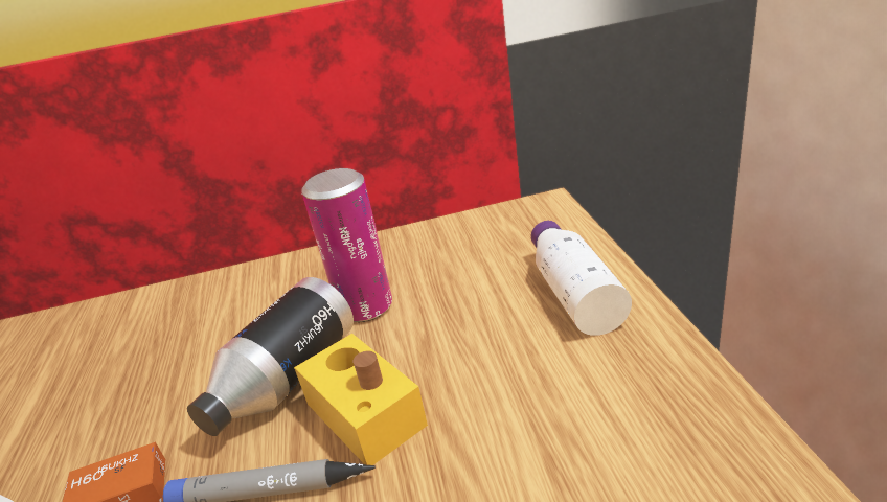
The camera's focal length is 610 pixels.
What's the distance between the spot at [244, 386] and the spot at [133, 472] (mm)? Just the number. 90
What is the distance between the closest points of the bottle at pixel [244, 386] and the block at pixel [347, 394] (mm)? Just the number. 5
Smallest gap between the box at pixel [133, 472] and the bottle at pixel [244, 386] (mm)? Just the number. 29
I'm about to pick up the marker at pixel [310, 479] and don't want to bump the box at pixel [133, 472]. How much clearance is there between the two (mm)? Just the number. 9
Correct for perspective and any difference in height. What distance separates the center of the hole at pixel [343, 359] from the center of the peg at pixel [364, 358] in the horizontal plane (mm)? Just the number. 37
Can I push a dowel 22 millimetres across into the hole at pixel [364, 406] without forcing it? No.
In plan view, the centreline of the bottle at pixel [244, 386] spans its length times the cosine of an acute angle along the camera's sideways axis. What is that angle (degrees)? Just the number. 61
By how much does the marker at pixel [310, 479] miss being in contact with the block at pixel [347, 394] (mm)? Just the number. 4
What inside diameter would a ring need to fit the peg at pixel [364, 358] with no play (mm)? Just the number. 17
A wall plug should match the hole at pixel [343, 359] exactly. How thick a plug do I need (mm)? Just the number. 26
